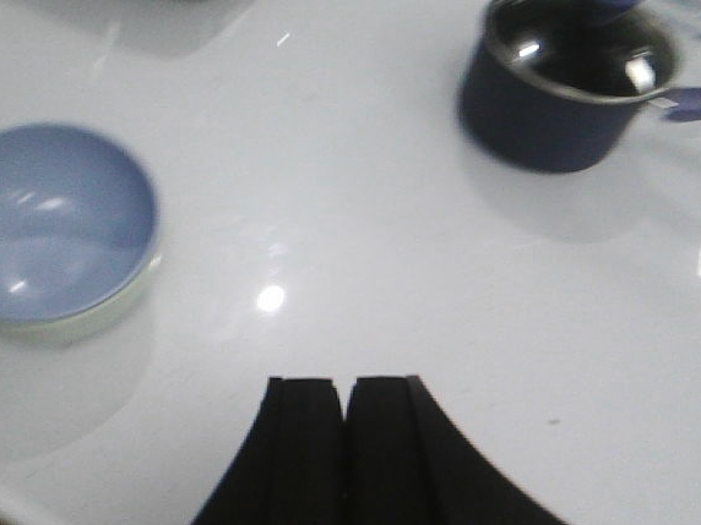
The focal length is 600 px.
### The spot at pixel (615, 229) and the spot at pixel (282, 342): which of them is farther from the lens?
The spot at pixel (615, 229)

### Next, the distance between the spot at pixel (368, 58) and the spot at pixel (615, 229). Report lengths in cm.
29.7 cm

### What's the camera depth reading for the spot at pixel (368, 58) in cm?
63.0 cm

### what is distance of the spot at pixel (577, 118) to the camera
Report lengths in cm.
50.2 cm

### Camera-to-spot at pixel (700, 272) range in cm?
52.0 cm

